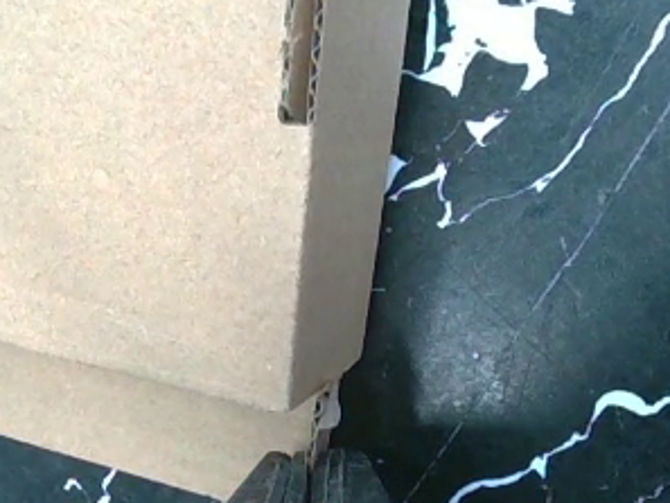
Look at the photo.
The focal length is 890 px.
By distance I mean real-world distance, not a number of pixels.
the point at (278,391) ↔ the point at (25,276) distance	4 centimetres
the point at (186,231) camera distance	13 centimetres
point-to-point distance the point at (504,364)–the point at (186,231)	5 centimetres
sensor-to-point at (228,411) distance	15 centimetres
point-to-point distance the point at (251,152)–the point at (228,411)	5 centimetres
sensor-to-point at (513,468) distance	14 centimetres
